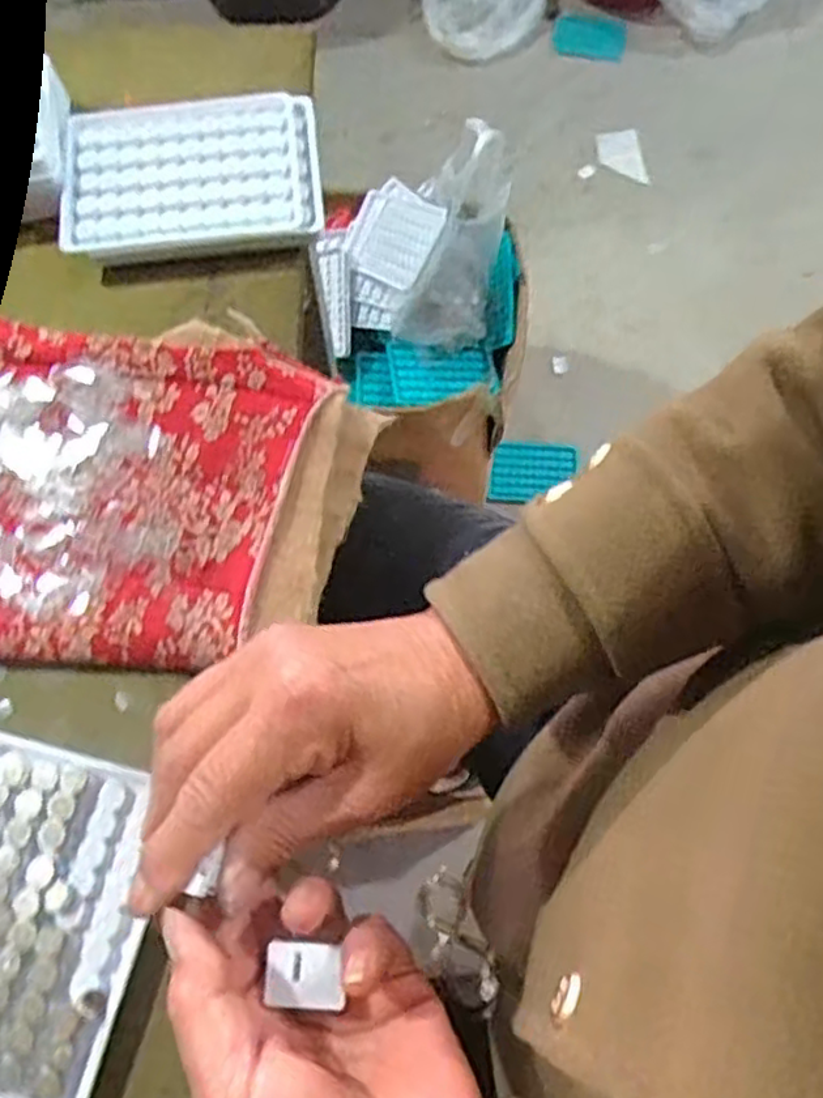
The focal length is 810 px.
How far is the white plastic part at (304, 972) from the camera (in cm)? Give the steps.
Opposite edges: (264, 976), (342, 976)
True size ≈ 2.6 cm
Apparent size = 342 - 264 = 78 px
Distance from the camera = focal length · true size / apparent size = 810 · 2.6 / 78 = 27.0 cm
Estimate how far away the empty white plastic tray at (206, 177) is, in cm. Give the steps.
Opposite edges: (60, 200), (320, 172)
True size ≈ 14.4 cm
Apparent size = √((320 - 60)² + (200 - 172)²) = 262 px
Distance from the camera = focal length · true size / apparent size = 810 · 14.4 / 262 = 44.5 cm
